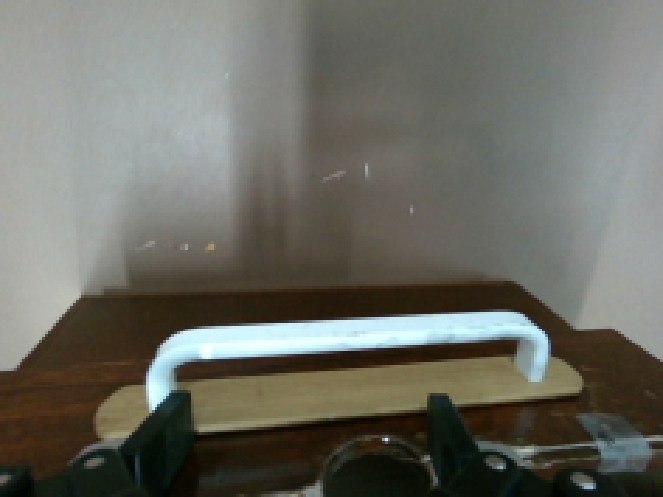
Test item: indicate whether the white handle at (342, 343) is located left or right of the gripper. right
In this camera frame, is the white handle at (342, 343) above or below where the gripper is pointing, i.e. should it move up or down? up
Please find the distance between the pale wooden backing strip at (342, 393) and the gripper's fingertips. approx. 0.7 in
